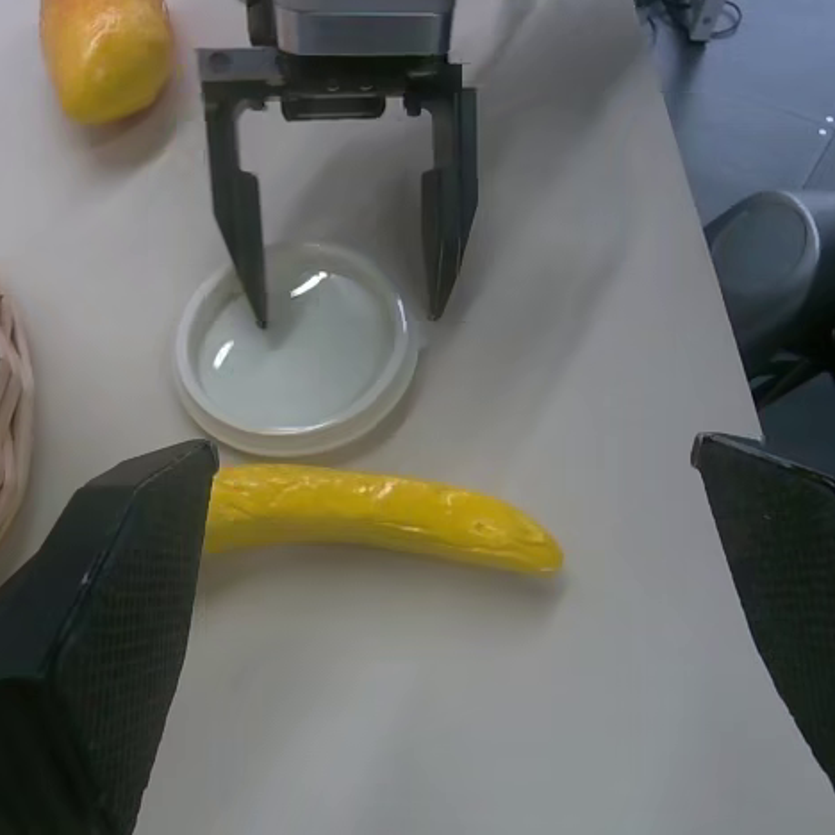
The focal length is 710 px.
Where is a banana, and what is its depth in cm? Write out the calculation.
Pixel: (377, 514)
Edge pixels: (383, 548), (389, 475)
Apparent size = sqrt((389 - 383)**2 + (548 - 475)**2) = 73 px
Actual size ~ 2.1 cm
Depth = focal length * actual size / apparent size = 710 * 2.1 / 73 = 20.4 cm
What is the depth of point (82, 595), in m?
0.062
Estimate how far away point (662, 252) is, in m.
0.264
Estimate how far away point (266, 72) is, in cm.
21.5
